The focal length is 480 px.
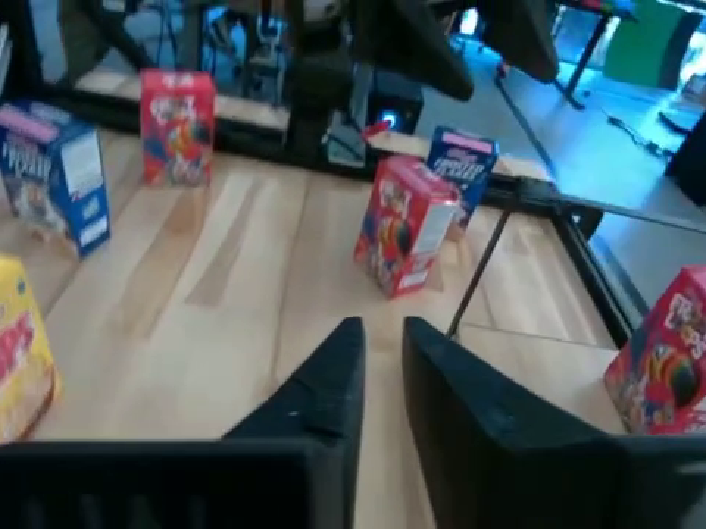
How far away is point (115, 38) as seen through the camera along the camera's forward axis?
1.892ft

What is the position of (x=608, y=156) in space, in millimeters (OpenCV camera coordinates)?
(1842, -781, 3439)

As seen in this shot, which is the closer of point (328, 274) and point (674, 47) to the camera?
point (328, 274)

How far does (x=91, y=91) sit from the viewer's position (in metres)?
0.659

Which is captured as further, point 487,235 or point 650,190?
point 650,190

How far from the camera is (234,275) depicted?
46.5cm

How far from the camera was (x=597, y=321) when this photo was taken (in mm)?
526

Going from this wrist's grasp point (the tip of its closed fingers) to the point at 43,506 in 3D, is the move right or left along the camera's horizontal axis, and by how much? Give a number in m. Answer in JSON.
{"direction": "left", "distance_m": 0.032}

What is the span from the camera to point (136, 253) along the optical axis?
46.0cm

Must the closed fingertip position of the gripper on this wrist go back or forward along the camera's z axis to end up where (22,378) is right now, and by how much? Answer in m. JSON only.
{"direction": "forward", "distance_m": 0.177}

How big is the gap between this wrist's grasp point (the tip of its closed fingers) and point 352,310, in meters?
0.354

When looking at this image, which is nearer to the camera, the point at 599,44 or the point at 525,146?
the point at 525,146

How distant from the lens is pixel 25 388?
290 millimetres

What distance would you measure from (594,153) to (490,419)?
3.848 metres

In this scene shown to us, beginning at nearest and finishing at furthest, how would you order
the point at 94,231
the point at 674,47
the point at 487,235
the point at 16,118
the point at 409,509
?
the point at 409,509 < the point at 16,118 < the point at 94,231 < the point at 487,235 < the point at 674,47

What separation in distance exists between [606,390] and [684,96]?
15.623 feet

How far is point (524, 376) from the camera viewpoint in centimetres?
37.9

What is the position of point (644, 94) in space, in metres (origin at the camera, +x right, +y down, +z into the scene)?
(2.645, -1.539, 4.301)

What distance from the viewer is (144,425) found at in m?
0.330

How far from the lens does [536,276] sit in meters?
0.568

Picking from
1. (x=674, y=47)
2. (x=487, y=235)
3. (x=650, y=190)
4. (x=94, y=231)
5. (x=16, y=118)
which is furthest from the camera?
(x=674, y=47)

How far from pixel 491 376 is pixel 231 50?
2.640 m

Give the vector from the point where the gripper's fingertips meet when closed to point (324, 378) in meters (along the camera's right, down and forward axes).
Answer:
(-0.014, 0.000, -0.035)

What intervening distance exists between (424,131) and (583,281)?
98.48 inches

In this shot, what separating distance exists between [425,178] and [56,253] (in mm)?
347

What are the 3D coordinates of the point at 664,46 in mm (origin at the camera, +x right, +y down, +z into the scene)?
(2569, -1803, 3912)

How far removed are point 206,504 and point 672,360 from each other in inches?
14.45
